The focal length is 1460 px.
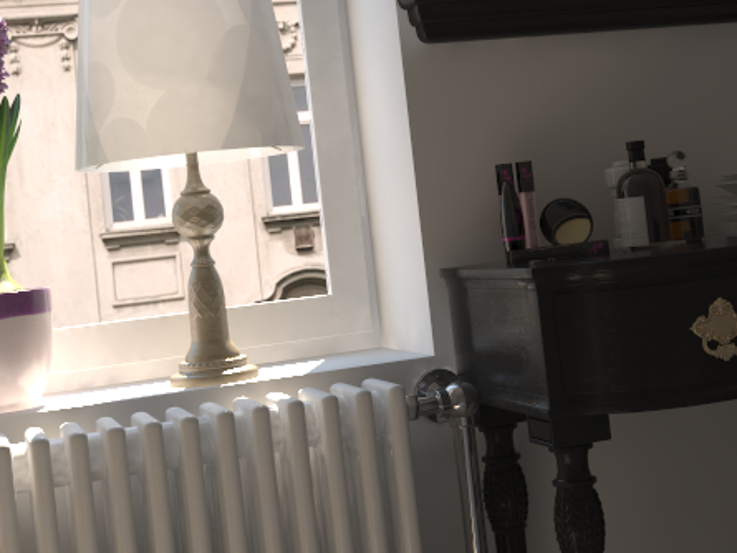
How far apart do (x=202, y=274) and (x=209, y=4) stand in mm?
400

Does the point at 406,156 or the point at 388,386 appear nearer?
the point at 388,386

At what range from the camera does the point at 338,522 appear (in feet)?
6.52

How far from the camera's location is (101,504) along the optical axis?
206 cm

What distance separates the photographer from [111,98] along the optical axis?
2042mm

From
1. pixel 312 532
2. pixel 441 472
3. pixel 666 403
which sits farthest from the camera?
pixel 441 472

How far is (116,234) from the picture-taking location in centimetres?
231

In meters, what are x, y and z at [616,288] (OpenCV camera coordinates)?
(0.31, 0.01, 1.85)

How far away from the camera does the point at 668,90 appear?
231 cm

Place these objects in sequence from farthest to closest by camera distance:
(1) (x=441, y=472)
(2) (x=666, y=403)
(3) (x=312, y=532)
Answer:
(1) (x=441, y=472) > (3) (x=312, y=532) > (2) (x=666, y=403)

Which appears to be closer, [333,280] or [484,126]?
[484,126]

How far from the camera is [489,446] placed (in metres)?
2.16

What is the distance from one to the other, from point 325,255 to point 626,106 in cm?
55

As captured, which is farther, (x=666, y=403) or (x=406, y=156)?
(x=406, y=156)

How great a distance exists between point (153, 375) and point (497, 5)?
0.79 m

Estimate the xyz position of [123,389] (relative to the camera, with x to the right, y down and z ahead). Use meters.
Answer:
(-0.37, 0.17, 2.21)

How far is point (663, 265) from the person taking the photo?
6.01ft

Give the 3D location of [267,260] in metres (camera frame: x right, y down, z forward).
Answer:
(-0.16, -0.03, 2.38)

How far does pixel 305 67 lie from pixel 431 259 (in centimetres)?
43

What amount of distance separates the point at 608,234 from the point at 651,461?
0.36 m

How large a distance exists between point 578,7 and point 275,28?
47 centimetres

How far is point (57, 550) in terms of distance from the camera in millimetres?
1882

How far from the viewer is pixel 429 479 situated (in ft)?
7.20
